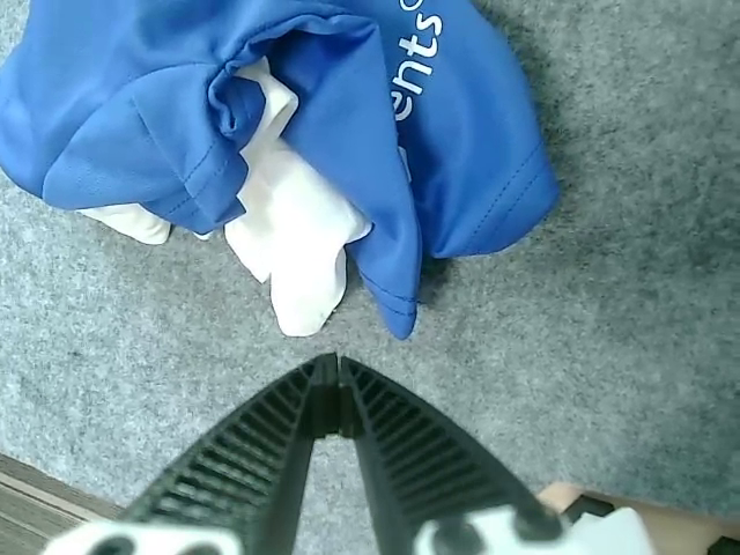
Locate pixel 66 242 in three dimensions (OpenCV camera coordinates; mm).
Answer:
(-178, -22, 309)

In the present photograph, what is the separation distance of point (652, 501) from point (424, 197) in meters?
0.158

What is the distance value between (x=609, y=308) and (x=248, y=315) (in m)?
0.174

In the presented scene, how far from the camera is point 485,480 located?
8.8 centimetres

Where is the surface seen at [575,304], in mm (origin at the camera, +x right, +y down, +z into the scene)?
(90, 11, 225)

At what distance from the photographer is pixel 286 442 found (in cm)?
10.0

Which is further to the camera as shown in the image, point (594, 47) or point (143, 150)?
point (594, 47)

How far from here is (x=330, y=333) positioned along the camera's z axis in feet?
0.857

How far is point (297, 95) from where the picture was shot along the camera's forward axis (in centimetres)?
20.3

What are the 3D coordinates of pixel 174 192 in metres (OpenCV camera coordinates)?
(-0.079, -0.035, 0.214)

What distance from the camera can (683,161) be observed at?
8.40 inches

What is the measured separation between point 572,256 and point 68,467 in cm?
30.5

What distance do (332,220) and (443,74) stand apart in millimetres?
73

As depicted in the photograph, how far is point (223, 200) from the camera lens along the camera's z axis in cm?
19.1

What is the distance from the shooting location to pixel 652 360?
21.7 cm

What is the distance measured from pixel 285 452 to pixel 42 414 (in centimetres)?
29.0

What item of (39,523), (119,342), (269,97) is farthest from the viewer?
(39,523)

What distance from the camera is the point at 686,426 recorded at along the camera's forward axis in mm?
214

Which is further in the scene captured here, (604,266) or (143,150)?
(604,266)

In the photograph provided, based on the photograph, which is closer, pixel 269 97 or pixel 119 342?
pixel 269 97

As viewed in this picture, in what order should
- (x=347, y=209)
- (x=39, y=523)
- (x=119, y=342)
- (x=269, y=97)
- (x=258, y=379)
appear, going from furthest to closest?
1. (x=39, y=523)
2. (x=119, y=342)
3. (x=258, y=379)
4. (x=347, y=209)
5. (x=269, y=97)

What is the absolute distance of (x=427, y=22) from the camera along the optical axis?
20.8 cm

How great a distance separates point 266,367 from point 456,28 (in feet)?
0.595
